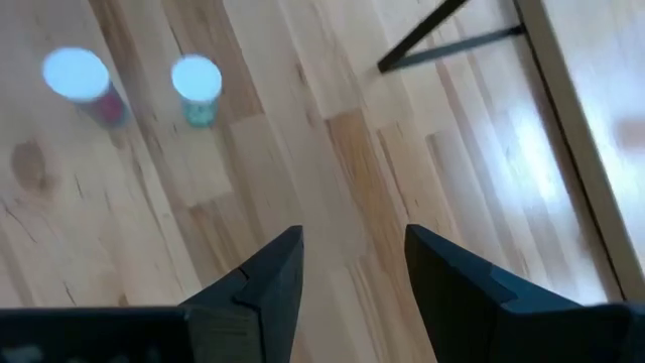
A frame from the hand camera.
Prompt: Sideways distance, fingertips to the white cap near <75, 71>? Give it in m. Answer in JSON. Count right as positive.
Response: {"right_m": -0.138}

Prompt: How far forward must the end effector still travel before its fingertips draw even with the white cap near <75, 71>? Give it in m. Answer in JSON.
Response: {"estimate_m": 0.074}

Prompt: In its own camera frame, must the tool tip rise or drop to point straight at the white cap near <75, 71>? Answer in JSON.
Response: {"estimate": "up"}

